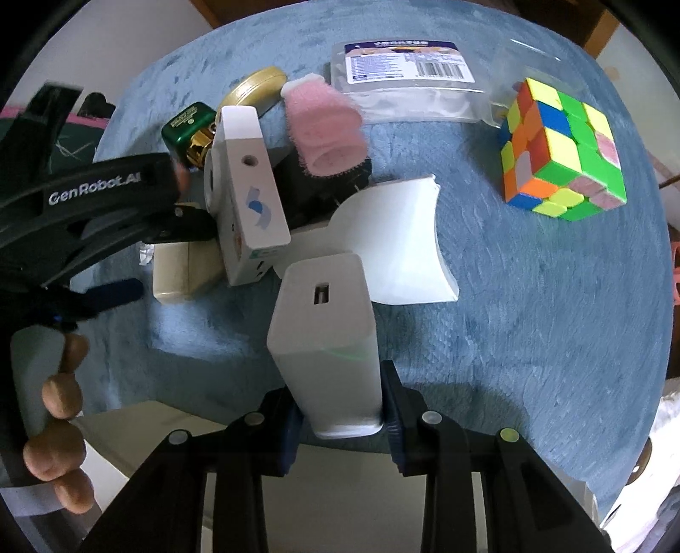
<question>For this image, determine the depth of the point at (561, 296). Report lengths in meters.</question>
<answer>Measured from the camera, the point at (561, 296) is 0.093 meters away.</answer>
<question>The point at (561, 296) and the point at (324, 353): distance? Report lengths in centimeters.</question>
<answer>The segment joining the point at (561, 296) and the point at (324, 353) has a length of 11.2 centimeters.</answer>
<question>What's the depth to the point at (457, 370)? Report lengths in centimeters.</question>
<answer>The point at (457, 370) appears at a camera distance of 10.4 centimeters.</answer>
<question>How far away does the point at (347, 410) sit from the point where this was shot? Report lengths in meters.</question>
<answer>The depth of the point at (347, 410) is 0.089 meters.</answer>
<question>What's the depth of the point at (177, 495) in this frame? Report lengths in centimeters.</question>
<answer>The depth of the point at (177, 495) is 4.2 centimeters.</answer>
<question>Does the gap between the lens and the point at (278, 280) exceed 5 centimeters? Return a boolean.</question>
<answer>true</answer>
